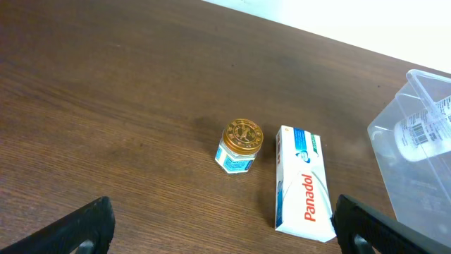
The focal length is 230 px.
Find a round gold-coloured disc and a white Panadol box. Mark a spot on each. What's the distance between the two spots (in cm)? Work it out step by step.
Round gold-coloured disc: pixel (243, 133), depth ≈ 22.5 cm
White Panadol box: pixel (303, 202), depth ≈ 21.7 cm
Offset across the image ≈ 8.6 cm
Depth offset = 22.5 − 21.7 = 0.8 cm
Straight-line distance = √(offset across the image² + depth offset²) = √(8.6² + 0.8²) = 8.6 cm
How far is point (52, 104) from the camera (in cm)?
26.4
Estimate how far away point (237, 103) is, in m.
0.332
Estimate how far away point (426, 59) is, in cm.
56.5
